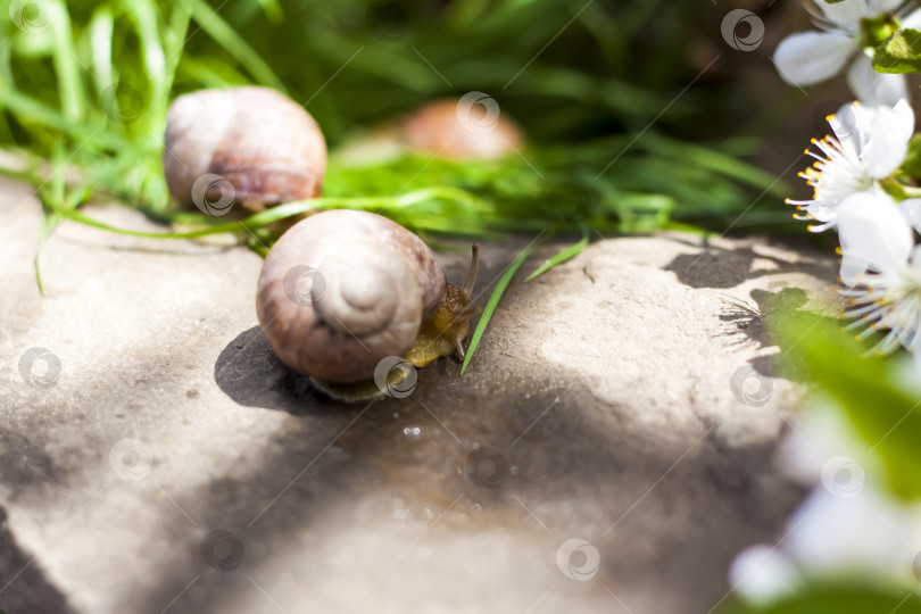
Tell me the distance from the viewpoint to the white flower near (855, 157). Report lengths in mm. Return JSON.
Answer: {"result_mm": 195}
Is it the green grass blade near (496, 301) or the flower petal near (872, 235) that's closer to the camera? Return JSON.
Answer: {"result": "flower petal"}
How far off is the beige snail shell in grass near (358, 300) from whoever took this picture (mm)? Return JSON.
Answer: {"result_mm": 177}
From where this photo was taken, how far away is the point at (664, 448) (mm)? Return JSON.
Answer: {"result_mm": 175}
